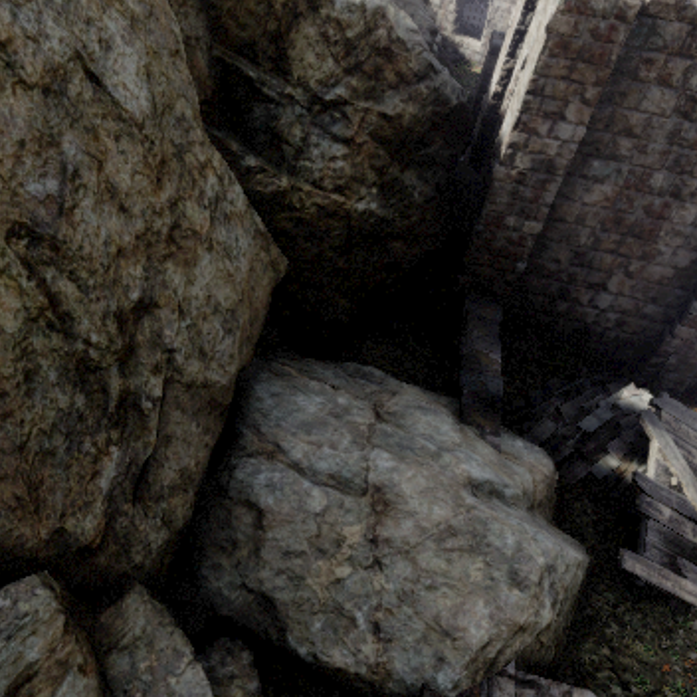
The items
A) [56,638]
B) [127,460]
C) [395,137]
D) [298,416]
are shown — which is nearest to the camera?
[56,638]

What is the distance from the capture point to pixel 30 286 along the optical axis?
688 cm

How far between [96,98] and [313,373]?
19.7 feet

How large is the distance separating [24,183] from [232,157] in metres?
4.69

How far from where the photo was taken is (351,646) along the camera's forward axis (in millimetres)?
8423

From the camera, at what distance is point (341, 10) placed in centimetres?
1195

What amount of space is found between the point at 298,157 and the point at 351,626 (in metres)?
8.15

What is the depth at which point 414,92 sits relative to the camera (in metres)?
12.9

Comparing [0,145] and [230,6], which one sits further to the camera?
[230,6]

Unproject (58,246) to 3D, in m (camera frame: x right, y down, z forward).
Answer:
(-3.31, -1.11, 7.23)

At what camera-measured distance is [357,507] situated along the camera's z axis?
9494 millimetres

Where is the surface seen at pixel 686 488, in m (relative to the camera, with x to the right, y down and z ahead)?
(6.28, 2.69, 12.00)

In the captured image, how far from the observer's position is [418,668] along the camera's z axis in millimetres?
8185

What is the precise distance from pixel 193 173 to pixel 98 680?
699 cm

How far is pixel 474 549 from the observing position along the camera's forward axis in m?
9.08

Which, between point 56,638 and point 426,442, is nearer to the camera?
point 56,638

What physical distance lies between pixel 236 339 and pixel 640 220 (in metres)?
9.00

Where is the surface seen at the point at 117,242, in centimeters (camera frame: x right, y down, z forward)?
(-295, -129, 814)

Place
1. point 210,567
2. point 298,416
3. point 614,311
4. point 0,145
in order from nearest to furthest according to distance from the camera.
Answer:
1. point 0,145
2. point 210,567
3. point 298,416
4. point 614,311

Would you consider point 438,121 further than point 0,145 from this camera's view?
Yes

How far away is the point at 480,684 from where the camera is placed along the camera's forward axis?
823cm

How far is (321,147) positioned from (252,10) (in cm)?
240

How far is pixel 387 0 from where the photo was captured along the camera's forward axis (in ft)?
41.4
